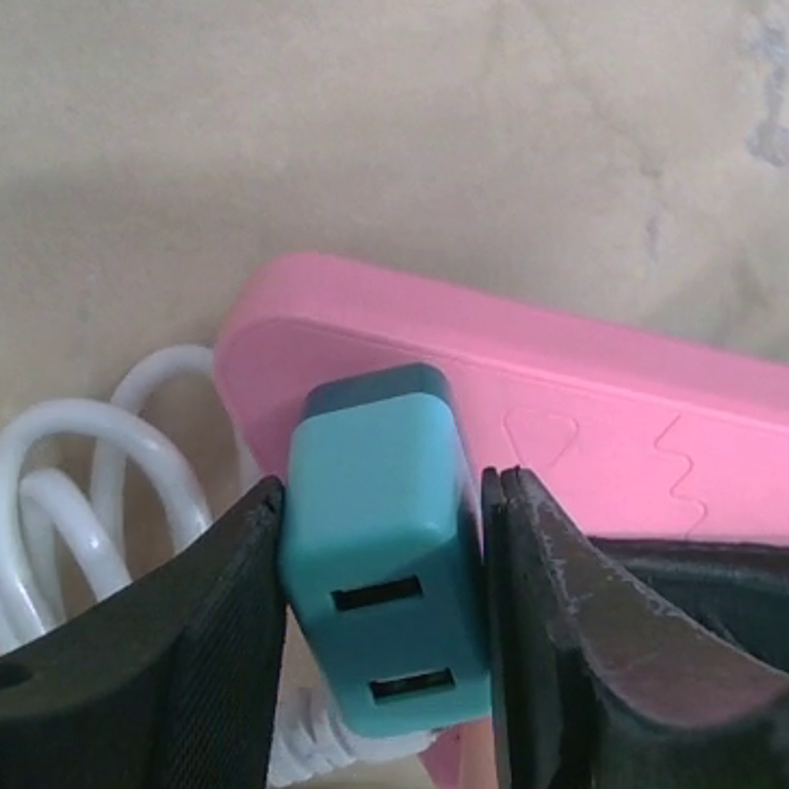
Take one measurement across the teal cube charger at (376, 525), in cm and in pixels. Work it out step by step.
True size ~ 5.7 cm
Endpoints: (364, 375), (394, 734)
Size in the image = sqrt((394 - 364)**2 + (734 - 375)**2) = 360 px
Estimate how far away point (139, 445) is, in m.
0.21
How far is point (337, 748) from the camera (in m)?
0.20
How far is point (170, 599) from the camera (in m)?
0.09
